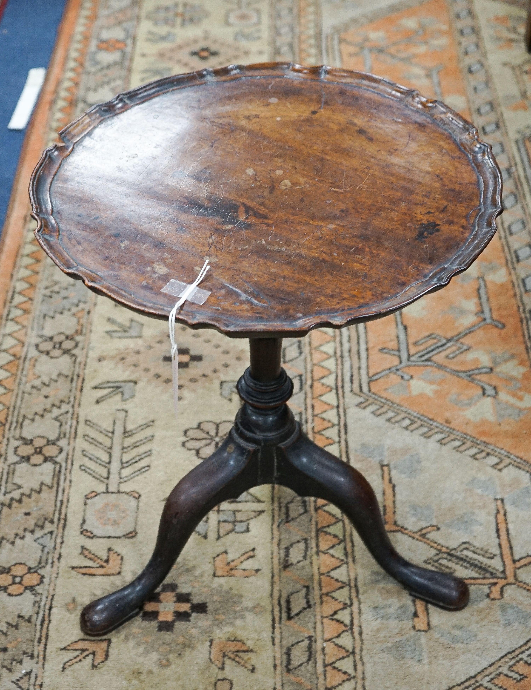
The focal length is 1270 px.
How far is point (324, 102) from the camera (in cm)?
158.1
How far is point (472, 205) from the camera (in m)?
1.414
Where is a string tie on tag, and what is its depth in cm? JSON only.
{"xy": [172, 330], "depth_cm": 131.4}
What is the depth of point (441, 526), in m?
1.731
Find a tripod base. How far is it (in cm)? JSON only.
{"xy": [260, 465], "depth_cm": 158.3}
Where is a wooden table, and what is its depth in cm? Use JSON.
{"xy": [271, 250], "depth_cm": 136.3}
